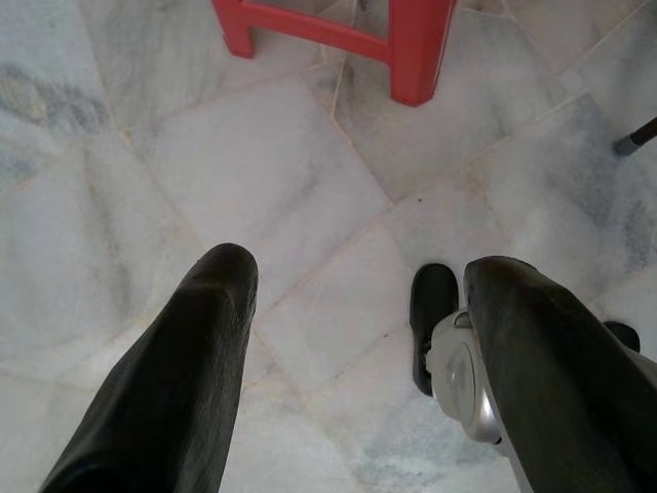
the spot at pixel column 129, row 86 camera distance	0.67 m
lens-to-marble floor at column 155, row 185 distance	0.66 m
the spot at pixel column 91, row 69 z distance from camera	0.67 m
